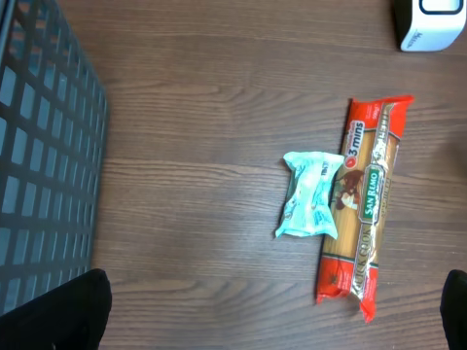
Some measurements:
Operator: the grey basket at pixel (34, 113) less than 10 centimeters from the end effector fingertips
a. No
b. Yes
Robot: a.
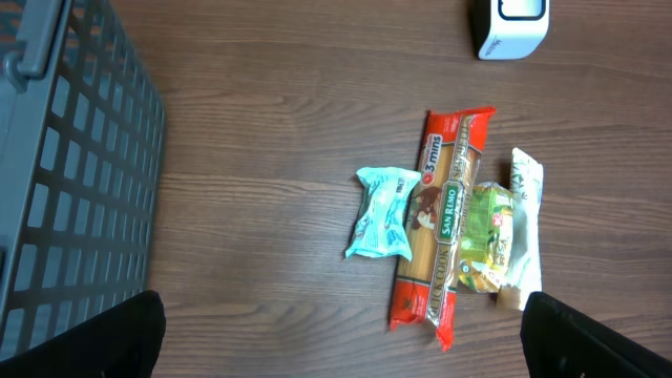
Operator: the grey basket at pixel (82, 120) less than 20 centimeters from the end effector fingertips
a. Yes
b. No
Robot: b.
